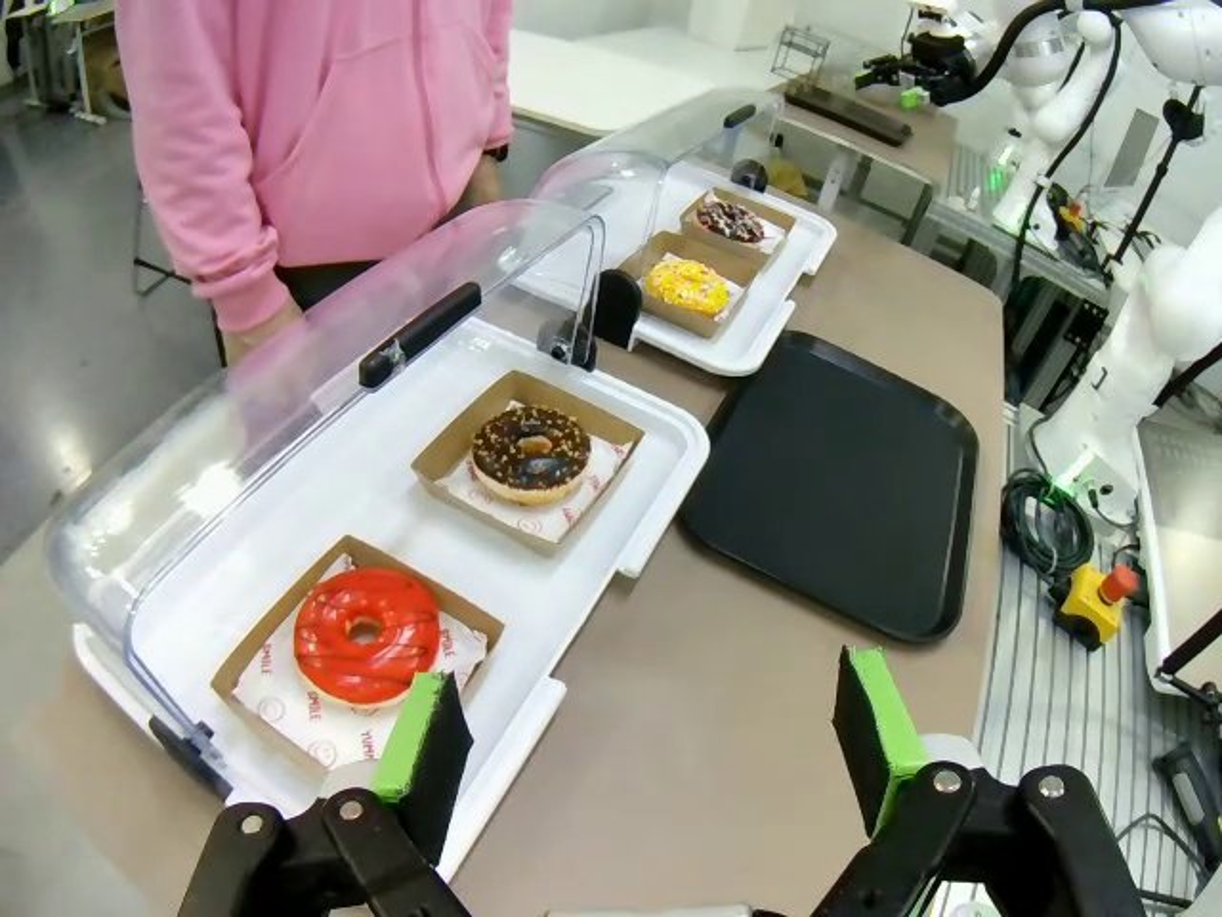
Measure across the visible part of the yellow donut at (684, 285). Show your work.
True size ≈ 9.1 cm
Edge pixels: (649, 273), (728, 296)
Apparent size = √((728 − 649)² + (296 − 273)²) = 82 px
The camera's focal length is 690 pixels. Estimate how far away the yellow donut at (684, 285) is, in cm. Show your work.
Depth = focal length × true size ÷ apparent size = 690 × 9.1 ÷ 82 = 76.6 cm
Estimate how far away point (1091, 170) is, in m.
2.066
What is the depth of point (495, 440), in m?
0.541
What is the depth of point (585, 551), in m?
0.509
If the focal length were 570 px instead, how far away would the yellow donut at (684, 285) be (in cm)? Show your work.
Depth = focal length × true size ÷ apparent size = 570 × 9.1 ÷ 82 = 63.3 cm
